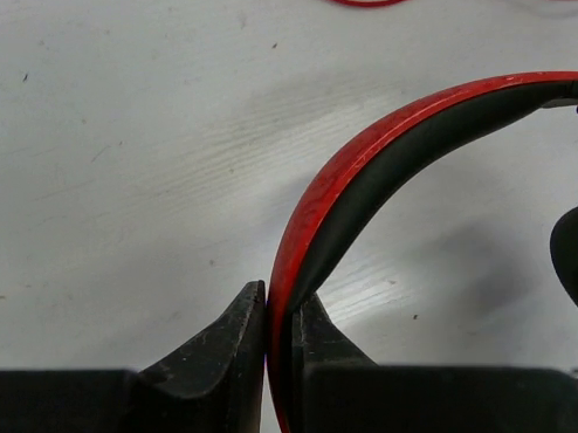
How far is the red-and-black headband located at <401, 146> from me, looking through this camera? 11.8 centimetres
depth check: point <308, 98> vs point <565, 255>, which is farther point <308, 98>
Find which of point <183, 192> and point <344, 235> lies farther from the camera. point <183, 192>
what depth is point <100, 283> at 21.0 centimetres
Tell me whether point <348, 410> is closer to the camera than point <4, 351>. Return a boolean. true
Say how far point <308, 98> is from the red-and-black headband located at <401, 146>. 11.9 centimetres
